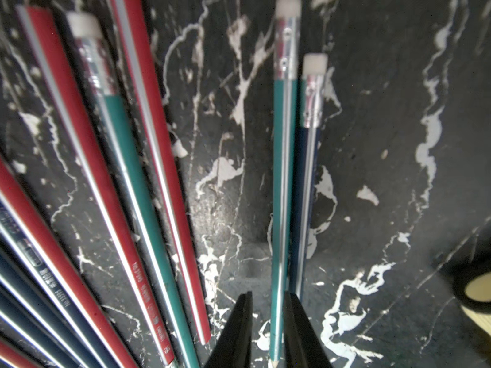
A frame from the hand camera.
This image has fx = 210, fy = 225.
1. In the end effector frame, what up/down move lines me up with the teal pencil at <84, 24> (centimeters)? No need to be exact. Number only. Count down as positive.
-10
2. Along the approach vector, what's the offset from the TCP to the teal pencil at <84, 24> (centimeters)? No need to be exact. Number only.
1
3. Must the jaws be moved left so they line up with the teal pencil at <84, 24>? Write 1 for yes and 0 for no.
1
